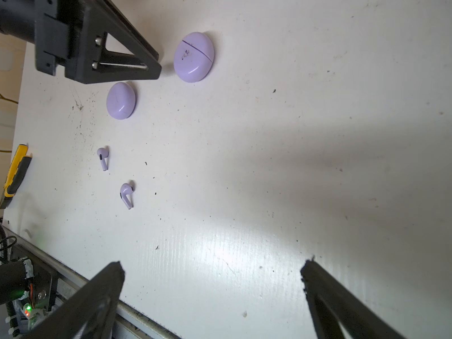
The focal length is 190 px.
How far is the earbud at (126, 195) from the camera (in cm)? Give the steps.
Actual size ~ 2.8 cm
Endpoints: (126, 205), (127, 183)
Size in the image = sqrt((127 - 126)**2 + (205 - 183)**2) = 22 px
Depth = focal length * actual size / size in the image = 190 * 2.8 / 22 = 24.2 cm
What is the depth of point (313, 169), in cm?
15.6
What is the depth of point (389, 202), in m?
0.131
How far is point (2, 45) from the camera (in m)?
0.545
